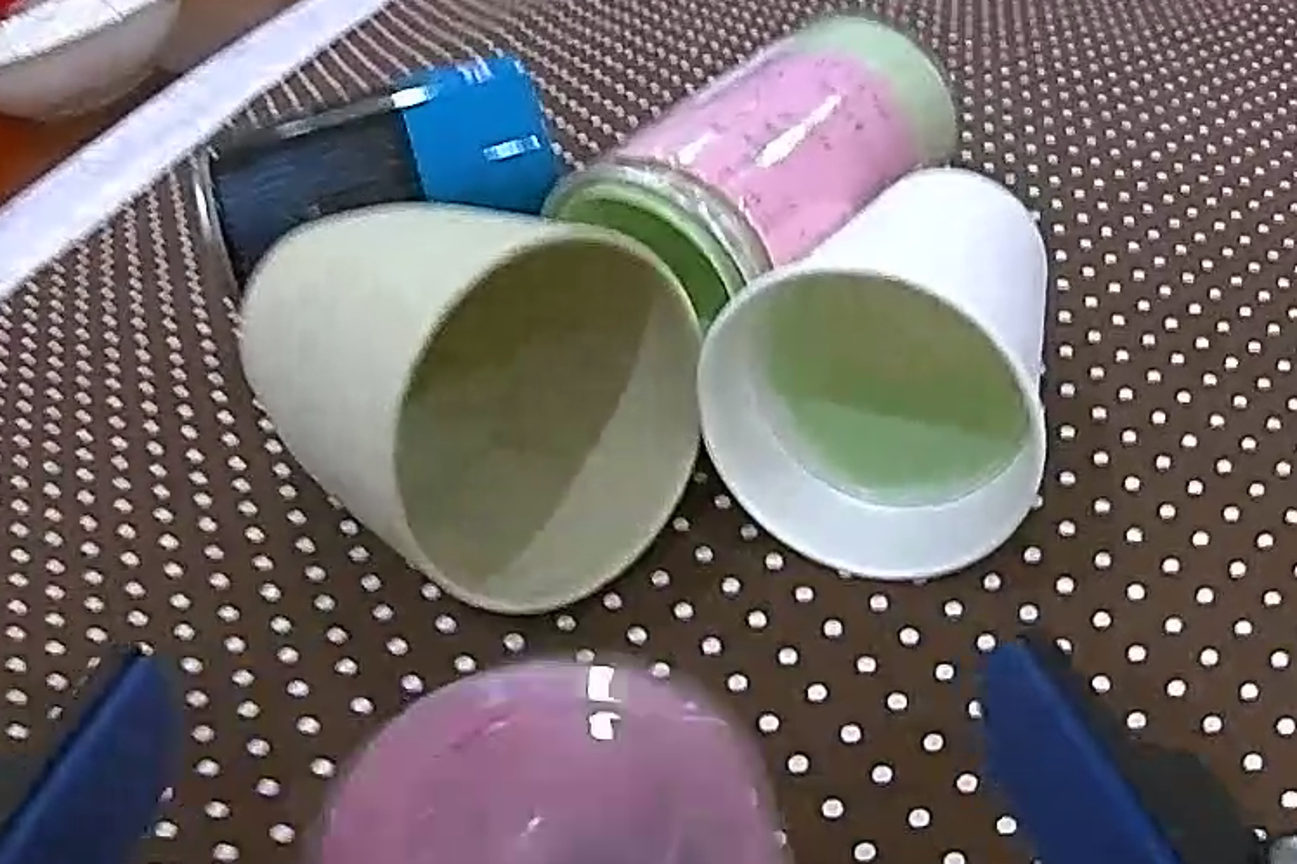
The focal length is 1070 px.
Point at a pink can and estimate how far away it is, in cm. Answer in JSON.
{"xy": [782, 139], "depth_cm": 26.8}
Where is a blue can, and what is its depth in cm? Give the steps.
Pixel: (384, 158)
Edges: (205, 210), (547, 124)
Span in pixels = sqrt((547 - 205)^2 + (210 - 124)^2) = 353 px
Actual span ≈ 10.9 cm
Distance from the camera = focal length * actual span / span in pixels = 1070 * 10.9 / 353 = 33.0 cm
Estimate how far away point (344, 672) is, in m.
0.224
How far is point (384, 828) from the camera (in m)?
0.117
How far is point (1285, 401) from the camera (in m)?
0.238
